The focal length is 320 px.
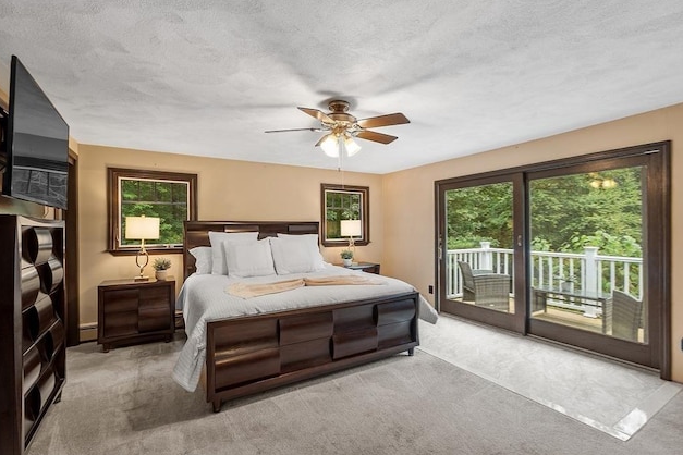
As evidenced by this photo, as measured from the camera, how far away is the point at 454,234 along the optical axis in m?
4.84

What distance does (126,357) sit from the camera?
10.8 ft

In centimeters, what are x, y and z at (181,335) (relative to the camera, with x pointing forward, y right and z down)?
(399, -196, 133)

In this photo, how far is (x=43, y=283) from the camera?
2148mm

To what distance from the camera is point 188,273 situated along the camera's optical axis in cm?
412

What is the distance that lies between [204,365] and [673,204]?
4.03 meters

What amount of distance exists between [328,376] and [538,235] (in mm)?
2901

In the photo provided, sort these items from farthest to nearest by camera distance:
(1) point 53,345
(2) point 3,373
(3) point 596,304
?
(3) point 596,304, (1) point 53,345, (2) point 3,373

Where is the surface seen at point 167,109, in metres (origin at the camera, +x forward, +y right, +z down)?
(2.77, -1.48, -1.01)

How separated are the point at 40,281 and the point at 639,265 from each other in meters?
4.84

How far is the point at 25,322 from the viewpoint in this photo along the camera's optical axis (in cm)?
190

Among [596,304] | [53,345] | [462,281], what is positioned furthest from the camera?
[462,281]

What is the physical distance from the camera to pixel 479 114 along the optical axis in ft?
9.56

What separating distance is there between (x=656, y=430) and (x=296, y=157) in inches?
170

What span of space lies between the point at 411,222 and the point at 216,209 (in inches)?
121

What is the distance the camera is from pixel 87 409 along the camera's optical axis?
2.34m

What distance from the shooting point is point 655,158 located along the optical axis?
2.85 meters

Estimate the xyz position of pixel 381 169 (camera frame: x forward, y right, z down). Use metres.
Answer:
(5.56, 0.69, -1.00)

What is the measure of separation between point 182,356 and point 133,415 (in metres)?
0.53

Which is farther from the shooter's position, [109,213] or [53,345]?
[109,213]

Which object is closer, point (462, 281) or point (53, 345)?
point (53, 345)

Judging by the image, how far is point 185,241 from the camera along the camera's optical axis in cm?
421

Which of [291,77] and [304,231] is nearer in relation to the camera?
[291,77]
